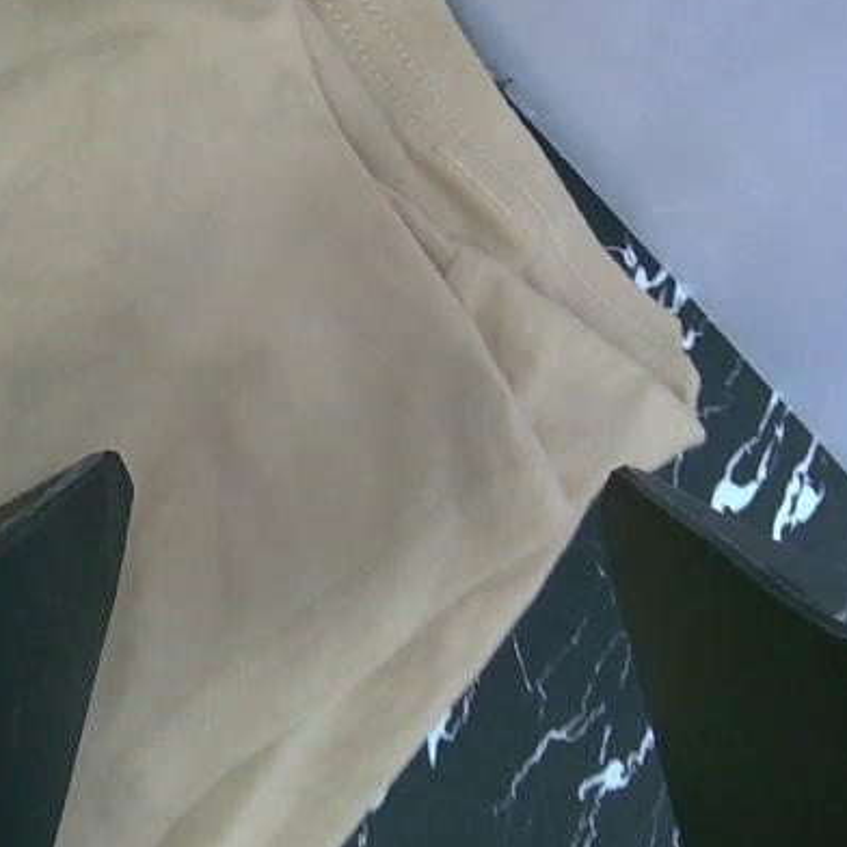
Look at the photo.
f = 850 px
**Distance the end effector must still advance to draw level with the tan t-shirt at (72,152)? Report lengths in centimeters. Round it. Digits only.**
5

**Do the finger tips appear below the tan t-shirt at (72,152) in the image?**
Yes

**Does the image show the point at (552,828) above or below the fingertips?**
Below

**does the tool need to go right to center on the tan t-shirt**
No

